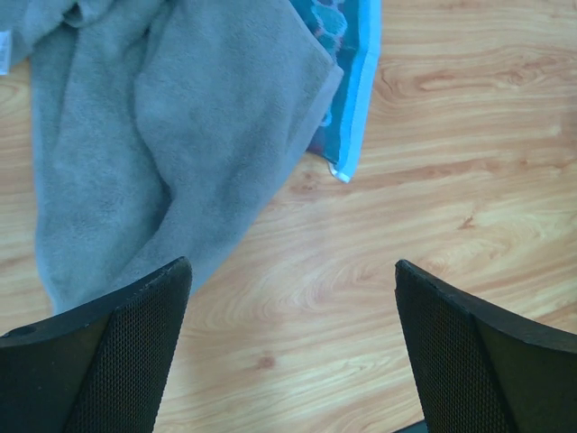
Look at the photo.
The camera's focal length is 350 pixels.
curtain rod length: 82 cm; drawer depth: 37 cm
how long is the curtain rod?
82 cm
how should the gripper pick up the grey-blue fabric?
pinch a loose edge or fold and lift gently
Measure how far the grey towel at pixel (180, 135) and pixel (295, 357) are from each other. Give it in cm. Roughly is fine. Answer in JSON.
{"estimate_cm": 22}
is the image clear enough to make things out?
yes, it's evenly lit and mostly clear, though a bit soft and grainy.
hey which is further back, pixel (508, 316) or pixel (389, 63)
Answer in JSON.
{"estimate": "pixel (389, 63)"}
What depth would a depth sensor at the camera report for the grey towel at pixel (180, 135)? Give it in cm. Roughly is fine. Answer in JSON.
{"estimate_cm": 28}
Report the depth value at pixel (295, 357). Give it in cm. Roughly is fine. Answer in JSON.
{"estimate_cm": 33}
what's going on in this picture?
two dark gripper fingers are over a light wooden surface with a rumpled grey-blue cloth and a brighter blue patterned fabric lying on it.
